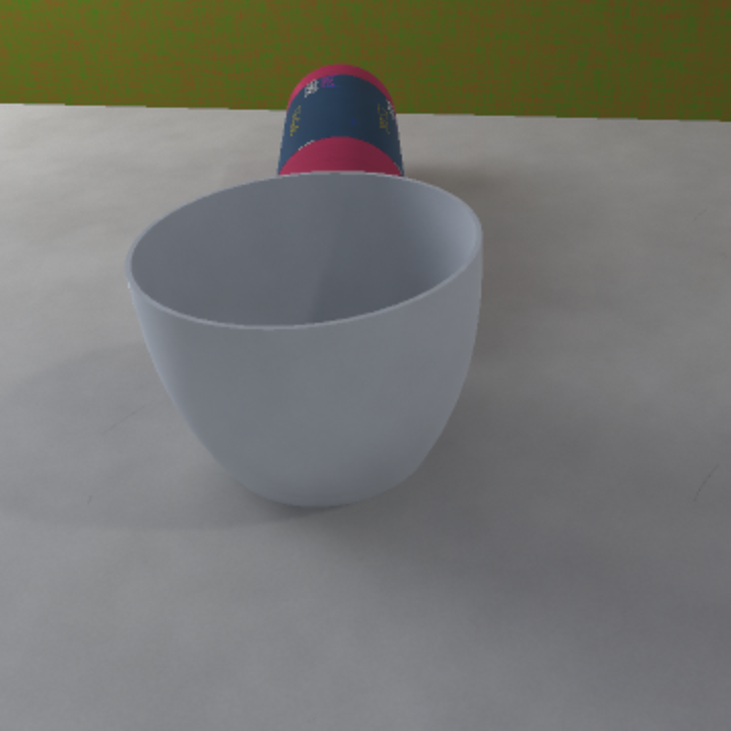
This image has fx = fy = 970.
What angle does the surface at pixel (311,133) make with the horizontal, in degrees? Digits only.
21
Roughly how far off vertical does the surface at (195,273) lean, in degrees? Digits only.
6
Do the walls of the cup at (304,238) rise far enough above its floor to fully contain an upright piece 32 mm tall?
Yes
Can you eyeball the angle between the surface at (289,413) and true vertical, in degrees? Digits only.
7
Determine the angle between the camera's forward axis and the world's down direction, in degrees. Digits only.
57
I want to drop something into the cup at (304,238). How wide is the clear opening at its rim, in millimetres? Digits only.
83
